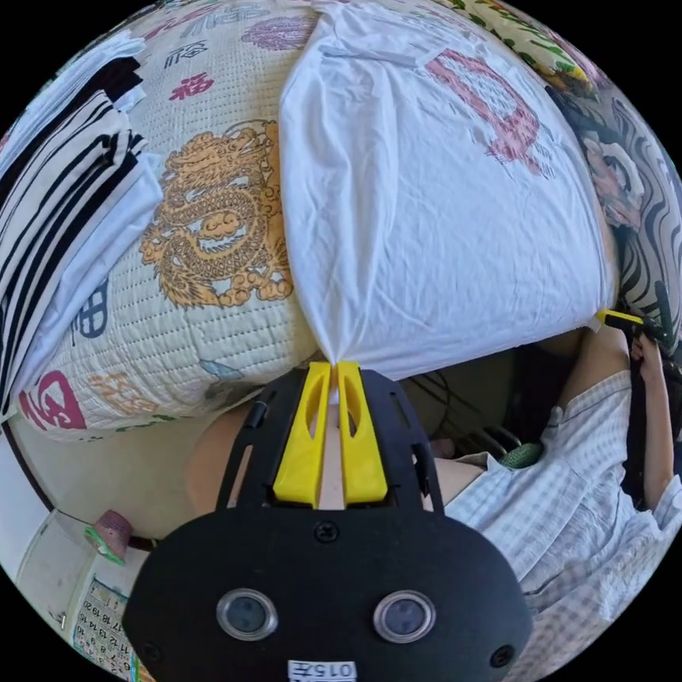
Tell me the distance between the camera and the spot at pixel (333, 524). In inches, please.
Approximately 1.7 in

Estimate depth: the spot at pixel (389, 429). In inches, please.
Approximately 3.1 in

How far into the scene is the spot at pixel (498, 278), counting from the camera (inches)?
Approximately 6.8 in

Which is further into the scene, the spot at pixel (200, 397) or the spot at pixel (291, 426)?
The spot at pixel (200, 397)

